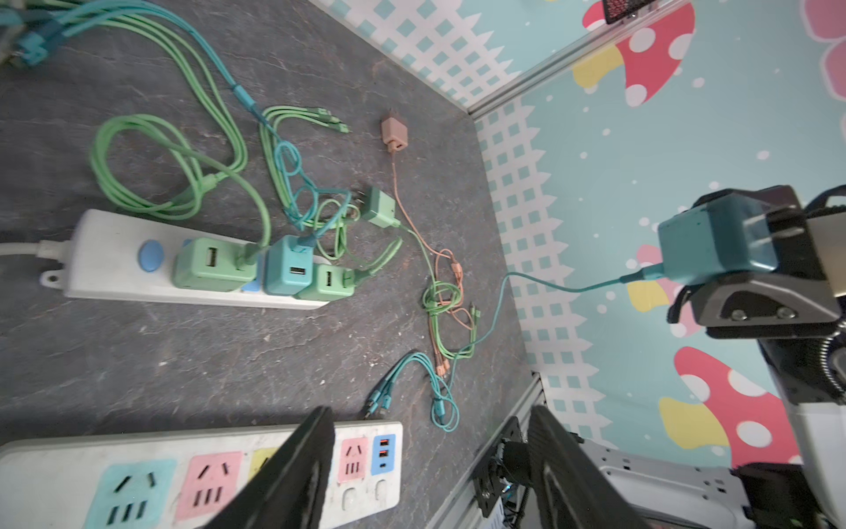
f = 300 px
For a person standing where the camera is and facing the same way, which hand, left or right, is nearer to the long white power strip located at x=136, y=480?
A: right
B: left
B
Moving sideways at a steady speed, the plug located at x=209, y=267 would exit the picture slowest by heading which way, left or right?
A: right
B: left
A
